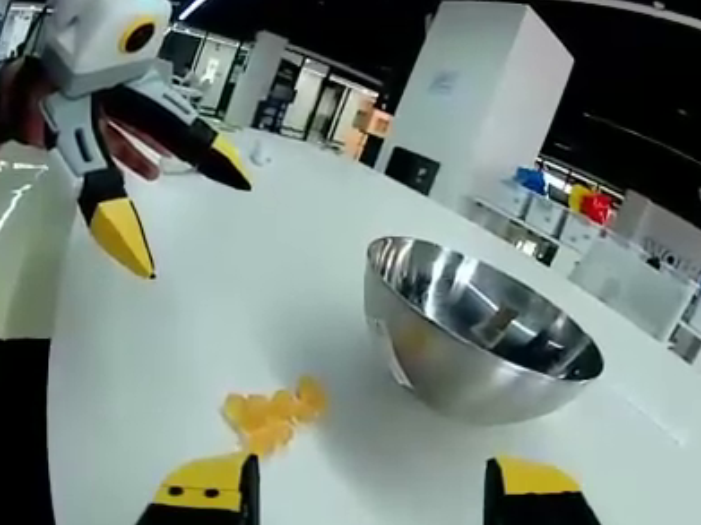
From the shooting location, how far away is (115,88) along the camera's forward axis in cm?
20.9

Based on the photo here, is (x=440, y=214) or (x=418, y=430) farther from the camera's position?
(x=440, y=214)

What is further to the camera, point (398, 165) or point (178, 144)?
point (398, 165)

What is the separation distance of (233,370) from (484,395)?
15.8cm

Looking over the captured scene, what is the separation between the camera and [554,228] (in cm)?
229.4

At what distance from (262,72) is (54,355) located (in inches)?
261.25

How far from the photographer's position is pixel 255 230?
0.491 meters

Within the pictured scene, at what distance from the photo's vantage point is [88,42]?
0.473 ft

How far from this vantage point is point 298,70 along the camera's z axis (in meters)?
5.709

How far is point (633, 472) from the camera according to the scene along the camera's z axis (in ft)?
0.794

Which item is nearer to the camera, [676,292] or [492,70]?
[676,292]

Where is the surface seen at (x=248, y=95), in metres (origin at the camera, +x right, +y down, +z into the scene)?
(-1.760, -2.857, 5.870)

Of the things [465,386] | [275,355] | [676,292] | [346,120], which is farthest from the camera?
[346,120]

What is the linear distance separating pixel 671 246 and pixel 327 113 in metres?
7.226

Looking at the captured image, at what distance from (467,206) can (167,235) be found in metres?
2.783

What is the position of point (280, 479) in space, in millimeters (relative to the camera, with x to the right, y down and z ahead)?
(-37, 111, 169)

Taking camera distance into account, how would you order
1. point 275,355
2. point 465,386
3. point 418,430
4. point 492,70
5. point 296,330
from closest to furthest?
1. point 465,386
2. point 418,430
3. point 275,355
4. point 296,330
5. point 492,70

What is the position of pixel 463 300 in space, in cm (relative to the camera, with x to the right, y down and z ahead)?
(10.2, 3.4, 32.9)

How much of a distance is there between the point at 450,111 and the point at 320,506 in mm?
3189

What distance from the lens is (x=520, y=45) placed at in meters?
2.508

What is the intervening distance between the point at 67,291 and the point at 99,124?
133 mm

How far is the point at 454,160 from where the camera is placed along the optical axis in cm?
286.0

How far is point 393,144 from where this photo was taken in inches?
133.24
